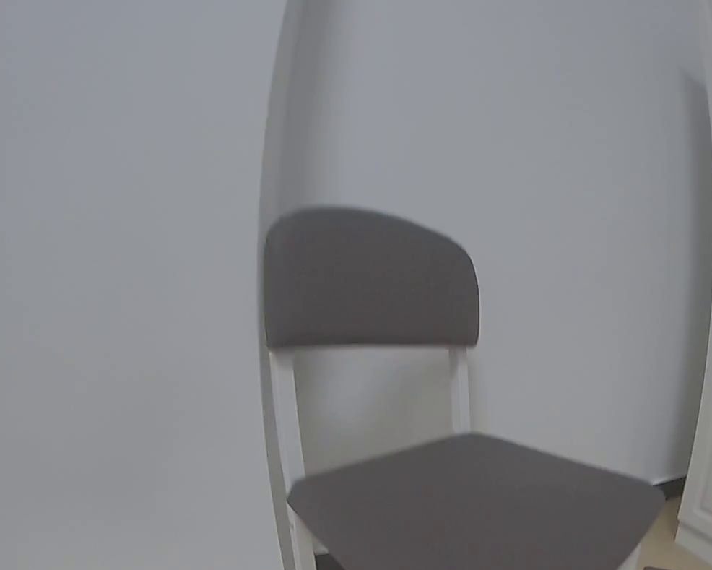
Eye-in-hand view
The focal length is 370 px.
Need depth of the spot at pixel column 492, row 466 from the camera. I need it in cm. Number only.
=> 45.1
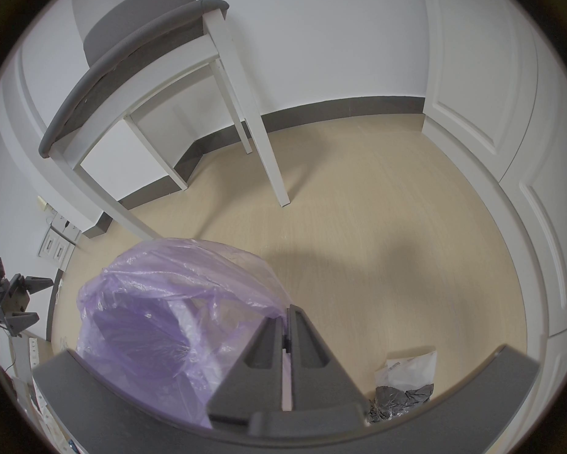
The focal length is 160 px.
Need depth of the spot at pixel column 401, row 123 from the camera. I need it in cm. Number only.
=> 51.8
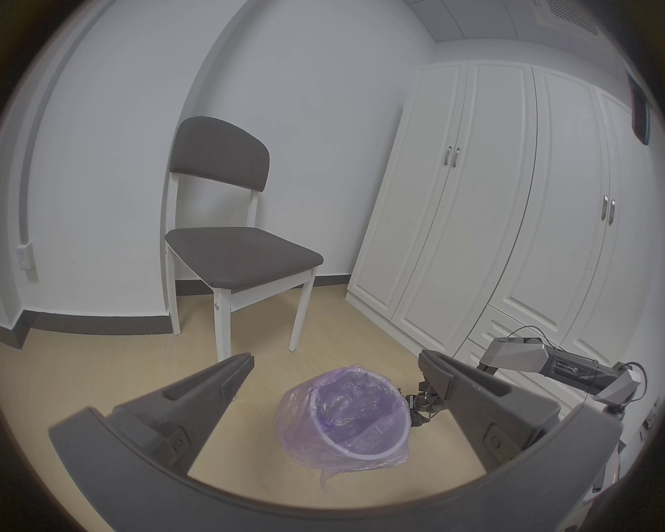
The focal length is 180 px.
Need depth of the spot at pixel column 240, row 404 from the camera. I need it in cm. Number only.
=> 42.8
